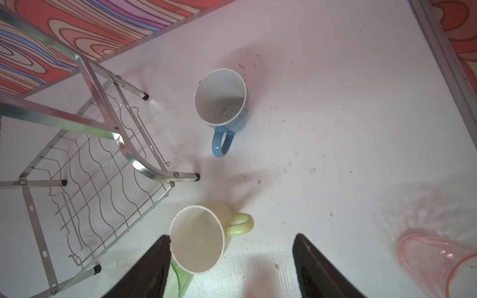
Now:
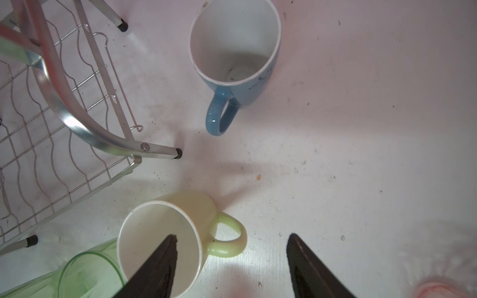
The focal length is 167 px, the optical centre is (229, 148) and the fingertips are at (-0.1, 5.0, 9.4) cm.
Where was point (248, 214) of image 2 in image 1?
[256, 211]
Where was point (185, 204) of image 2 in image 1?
[208, 205]
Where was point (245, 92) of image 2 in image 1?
[234, 125]
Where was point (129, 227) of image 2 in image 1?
[175, 228]
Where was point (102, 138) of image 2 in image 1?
[153, 172]
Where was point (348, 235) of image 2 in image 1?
[335, 211]
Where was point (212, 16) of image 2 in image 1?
[205, 86]
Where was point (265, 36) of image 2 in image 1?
[239, 88]
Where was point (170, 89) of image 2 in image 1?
[184, 132]
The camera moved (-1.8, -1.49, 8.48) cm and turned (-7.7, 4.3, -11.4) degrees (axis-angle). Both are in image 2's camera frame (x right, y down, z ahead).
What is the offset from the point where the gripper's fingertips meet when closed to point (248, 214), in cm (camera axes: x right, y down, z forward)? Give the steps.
Match in image 1: (256, 211)
Lens distortion: small
Without the rotation = (256, 211) rotated by (7.7, -4.3, 11.4) degrees = (232, 189)
Shift in y = 189 - 214 = -25 px
Pixels from centre = 189 - 148 = 41 px
Depth = (focal length * move down - pixels from centre * move ahead) / shift = (167 * (-1.49) - 41 * 8.48) / (-25) = (-248.83 - 347.68) / (-25) = -596.51 / (-25) = 23.9 cm
Right of the camera: about 2.7 cm
Down from the camera: about 8.9 cm
Offset = (right, down, depth) - fingertips = (2.7, 8.9, 23.9) - (-0.1, 5.0, 9.4) = (2.8, 3.9, 14.5) cm
Between the fingers? no
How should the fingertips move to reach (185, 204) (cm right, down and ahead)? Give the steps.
Match in image 1: (208, 205)
Lens distortion: small
Without the rotation = (208, 205) rotated by (7.7, -4.3, 11.4) degrees = (188, 175)
Shift in y = 175 - 204 = -29 px
Pixels from centre = 175 - 148 = 27 px
Depth = (focal length * move down - pixels from centre * move ahead) / shift = (167 * (-1.49) - 27 * 8.48) / (-29) = (-248.83 - 228.96) / (-29) = -477.79 / (-29) = 16.5 cm
Right of the camera: about -4.3 cm
Down from the camera: about 5.2 cm
Offset = (right, down, depth) - fingertips = (-4.3, 5.2, 16.5) - (-0.1, 5.0, 9.4) = (-4.2, 0.2, 7.1) cm
Between the fingers? no
